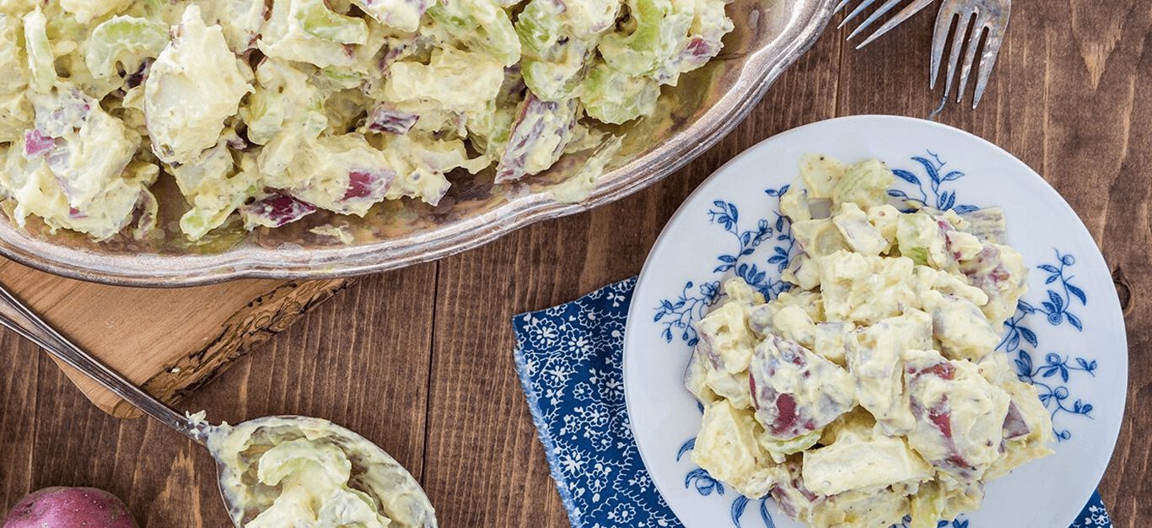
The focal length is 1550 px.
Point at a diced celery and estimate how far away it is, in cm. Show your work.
Position in the image: (40, 52)
Endpoints: (34, 10), (45, 91)
Size in pixels = sqrt((45 - 34)^2 + (91 - 10)^2) = 82 px
Real size ≈ 2.6 cm
Depth = focal length * real size / size in pixels = 1550 * 2.6 / 82 = 49.1 cm
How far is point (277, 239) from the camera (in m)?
0.551
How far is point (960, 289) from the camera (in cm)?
58.4
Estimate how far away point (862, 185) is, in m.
0.598
